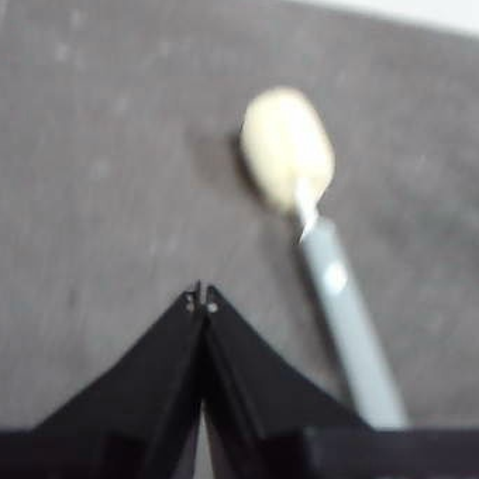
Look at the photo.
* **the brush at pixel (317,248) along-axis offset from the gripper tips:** 21 cm.
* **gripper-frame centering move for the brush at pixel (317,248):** 7 cm to the right; 9 cm down.
